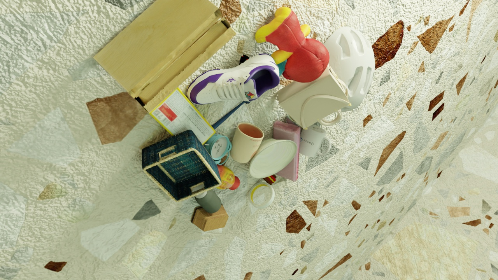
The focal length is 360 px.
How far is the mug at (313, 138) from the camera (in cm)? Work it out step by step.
Edge pixels: (314, 124), (314, 157)
Physical span ≈ 11.9 cm
Span in the image = 157 - 124 = 33 px
Distance from the camera = focal length * physical span / span in the image = 360 * 11.9 / 33 = 129.8 cm
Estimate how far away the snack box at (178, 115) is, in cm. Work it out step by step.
Edge pixels: (164, 99), (203, 144)
Physical span ≈ 15.1 cm
Span in the image = sqrt((203 - 164)^2 + (144 - 99)^2) = 60 px
Distance from the camera = focal length * physical span / span in the image = 360 * 15.1 / 60 = 90.6 cm
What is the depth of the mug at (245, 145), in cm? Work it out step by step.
Edge pixels: (253, 124), (239, 162)
Physical span ≈ 12.4 cm
Span in the image = sqrt((253 - 239)^2 + (162 - 124)^2) = 40 px
Distance from the camera = focal length * physical span / span in the image = 360 * 12.4 / 40 = 111.6 cm
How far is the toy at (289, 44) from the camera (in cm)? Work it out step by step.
Edge pixels: (271, 20), (317, 78)
Physical span ≈ 19.8 cm
Span in the image = sqrt((317 - 271)^2 + (78 - 20)^2) = 74 px
Distance from the camera = focal length * physical span / span in the image = 360 * 19.8 / 74 = 96.3 cm
